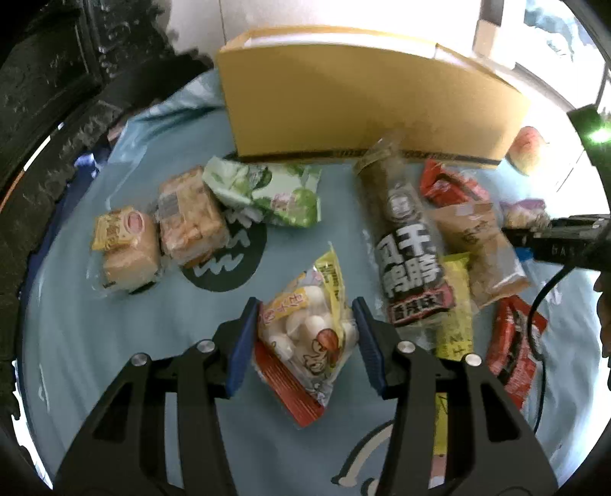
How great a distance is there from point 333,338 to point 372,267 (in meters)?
0.08

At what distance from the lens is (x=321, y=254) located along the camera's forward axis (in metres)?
0.16

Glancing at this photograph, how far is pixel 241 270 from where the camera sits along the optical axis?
158 millimetres

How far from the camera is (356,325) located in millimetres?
100

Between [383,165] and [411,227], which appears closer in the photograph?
[411,227]

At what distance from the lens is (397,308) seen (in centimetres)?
12.5

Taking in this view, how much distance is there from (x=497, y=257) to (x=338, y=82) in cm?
17.0

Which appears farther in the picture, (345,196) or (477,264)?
(345,196)

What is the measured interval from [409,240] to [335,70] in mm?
132

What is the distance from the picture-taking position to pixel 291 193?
0.17m

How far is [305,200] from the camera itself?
0.552 feet

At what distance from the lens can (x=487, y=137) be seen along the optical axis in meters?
0.18

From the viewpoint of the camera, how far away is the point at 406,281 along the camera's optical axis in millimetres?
124

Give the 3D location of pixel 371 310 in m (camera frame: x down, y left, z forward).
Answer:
(0.043, -0.043, 0.142)

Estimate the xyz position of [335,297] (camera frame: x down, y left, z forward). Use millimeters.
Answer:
(23, -13, 99)

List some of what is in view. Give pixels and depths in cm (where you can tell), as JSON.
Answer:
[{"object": "yellow box", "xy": [367, 99], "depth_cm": 15.8}, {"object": "black cable", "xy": [530, 317]}, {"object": "light blue cloth", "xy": [115, 343], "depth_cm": 12.2}, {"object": "long dark sausage pack", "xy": [409, 244], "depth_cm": 13.0}, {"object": "dark carved chair", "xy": [46, 95]}, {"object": "green bag", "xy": [267, 190], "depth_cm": 16.1}]

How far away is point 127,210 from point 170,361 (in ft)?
0.47

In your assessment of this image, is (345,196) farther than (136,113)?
No
